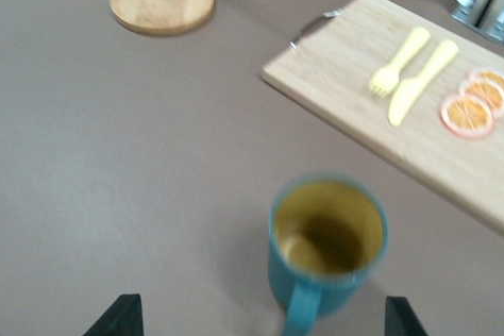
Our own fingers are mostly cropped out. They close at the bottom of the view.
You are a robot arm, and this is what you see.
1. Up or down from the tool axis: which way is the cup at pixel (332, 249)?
down
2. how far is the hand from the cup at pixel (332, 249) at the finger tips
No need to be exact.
~21 cm
